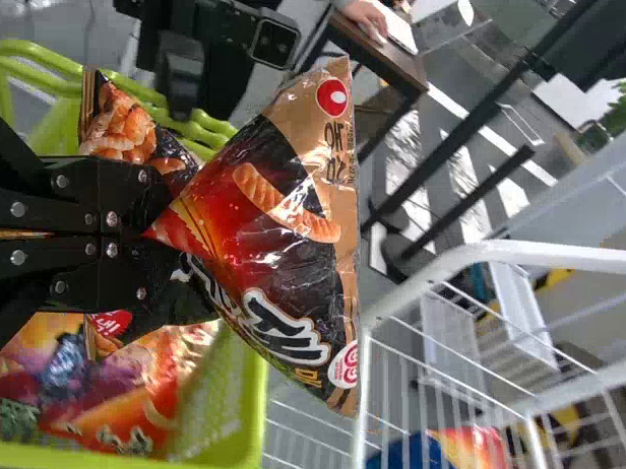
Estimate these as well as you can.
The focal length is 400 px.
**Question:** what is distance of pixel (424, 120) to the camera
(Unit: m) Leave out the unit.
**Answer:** 3.92

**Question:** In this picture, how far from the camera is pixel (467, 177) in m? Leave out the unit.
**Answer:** 3.60

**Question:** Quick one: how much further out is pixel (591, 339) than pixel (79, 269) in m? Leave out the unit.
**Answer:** 1.33

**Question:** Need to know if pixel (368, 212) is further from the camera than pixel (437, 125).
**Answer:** Nope.

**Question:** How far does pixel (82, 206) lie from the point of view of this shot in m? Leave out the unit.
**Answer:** 0.13

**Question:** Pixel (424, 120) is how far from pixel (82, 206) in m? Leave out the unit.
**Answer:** 4.13

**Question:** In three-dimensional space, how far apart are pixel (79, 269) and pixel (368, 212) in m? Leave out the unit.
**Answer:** 2.33

